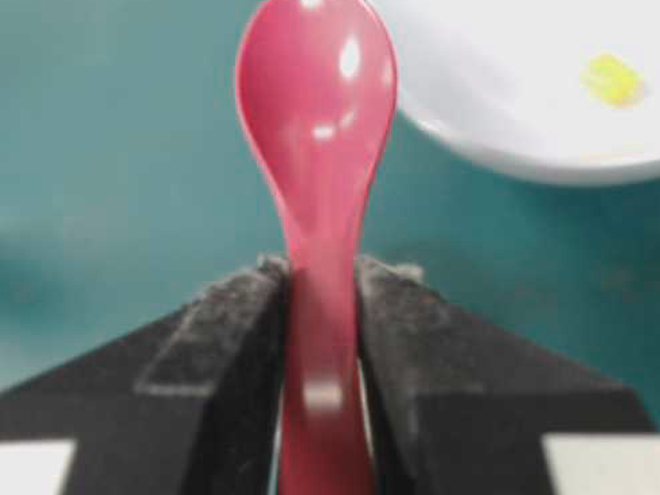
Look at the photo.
What is the distance between the camera and the point at (311, 443)? Report lengths in inches. Return JSON. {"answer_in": 5.8}
What is the Euclidean distance between the point at (610, 101) and the point at (645, 168)? Report lengths in inches. Return JSON. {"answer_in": 2.6}
Give me the range from the camera to the point at (254, 176). Report lengths in inches. Return JSON. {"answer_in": 13.5}
